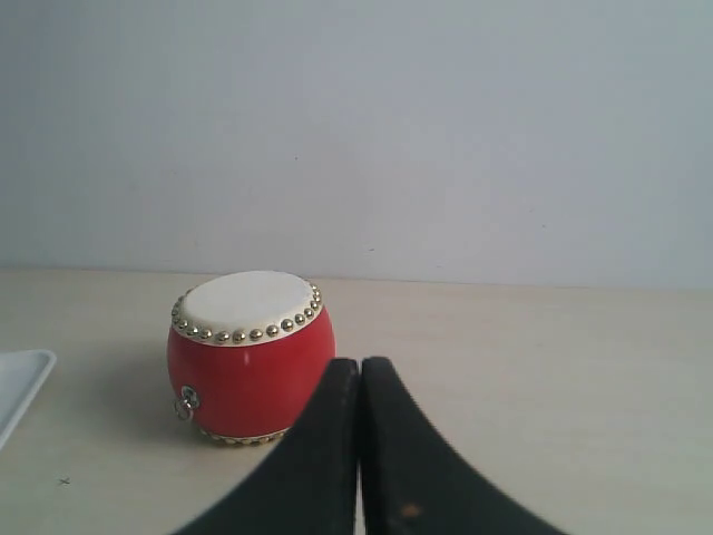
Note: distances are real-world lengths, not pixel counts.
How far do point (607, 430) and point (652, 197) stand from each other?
0.28 meters

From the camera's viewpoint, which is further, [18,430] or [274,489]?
[18,430]

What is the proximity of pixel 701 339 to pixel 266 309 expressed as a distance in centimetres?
42.7

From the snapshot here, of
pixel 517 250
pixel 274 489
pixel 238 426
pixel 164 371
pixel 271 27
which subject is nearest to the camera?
pixel 274 489

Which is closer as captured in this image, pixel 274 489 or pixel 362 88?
pixel 274 489

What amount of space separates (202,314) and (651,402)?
371 mm

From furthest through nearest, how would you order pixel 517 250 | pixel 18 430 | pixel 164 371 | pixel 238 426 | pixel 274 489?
pixel 517 250, pixel 164 371, pixel 18 430, pixel 238 426, pixel 274 489

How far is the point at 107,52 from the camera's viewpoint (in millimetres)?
633

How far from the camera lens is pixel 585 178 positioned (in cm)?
59.7

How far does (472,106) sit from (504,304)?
22.3 cm

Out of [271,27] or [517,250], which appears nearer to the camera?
[271,27]

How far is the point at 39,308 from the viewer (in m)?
0.67

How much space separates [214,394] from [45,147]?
47.4 cm

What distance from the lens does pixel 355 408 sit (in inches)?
3.74

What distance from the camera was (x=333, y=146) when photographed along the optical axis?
0.63 metres

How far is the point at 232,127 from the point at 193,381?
0.34 metres

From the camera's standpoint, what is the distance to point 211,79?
624mm

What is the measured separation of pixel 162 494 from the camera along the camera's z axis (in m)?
0.39

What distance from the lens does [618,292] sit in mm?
641

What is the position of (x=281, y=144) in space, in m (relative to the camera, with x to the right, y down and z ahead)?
(-0.086, -0.121, 0.643)

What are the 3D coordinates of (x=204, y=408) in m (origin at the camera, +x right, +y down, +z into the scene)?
(-0.113, 0.121, 0.415)

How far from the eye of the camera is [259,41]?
59.5 centimetres

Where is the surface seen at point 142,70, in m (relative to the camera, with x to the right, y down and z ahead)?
(-0.244, -0.203, 0.635)
